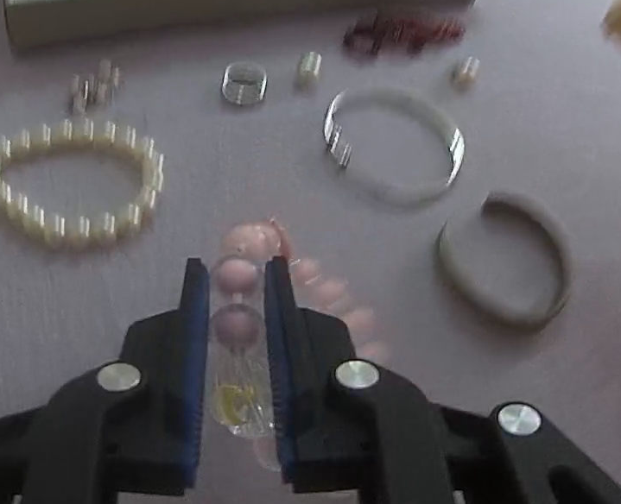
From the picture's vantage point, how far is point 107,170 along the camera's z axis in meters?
0.20

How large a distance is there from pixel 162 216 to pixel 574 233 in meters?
0.19

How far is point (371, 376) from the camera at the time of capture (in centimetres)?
8.3

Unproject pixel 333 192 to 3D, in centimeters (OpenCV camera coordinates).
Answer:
(1.0, -2.5, 22.5)

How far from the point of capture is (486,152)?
0.26m

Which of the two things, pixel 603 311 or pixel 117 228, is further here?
pixel 603 311

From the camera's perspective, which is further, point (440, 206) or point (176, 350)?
point (440, 206)

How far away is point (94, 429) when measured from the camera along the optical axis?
2.60 inches

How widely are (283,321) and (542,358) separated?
0.14 m

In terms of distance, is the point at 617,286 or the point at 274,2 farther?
the point at 274,2

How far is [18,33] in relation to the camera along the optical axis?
22.6 cm

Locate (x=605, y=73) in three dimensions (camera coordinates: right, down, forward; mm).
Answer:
(233, -123, 349)

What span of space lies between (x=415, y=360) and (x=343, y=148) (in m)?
0.10

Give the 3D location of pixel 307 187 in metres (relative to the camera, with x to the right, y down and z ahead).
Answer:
(-0.001, -0.027, 0.223)

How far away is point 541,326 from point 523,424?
0.15 meters

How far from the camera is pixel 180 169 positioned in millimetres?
215

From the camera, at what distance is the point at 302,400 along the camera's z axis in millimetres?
79

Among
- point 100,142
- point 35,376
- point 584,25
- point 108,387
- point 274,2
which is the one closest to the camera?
point 108,387

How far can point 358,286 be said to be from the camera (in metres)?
0.20

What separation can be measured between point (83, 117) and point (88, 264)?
7.9cm

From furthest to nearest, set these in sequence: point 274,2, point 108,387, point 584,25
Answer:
point 584,25
point 274,2
point 108,387

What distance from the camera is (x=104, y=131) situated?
21.2 centimetres

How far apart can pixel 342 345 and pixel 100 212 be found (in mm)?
135
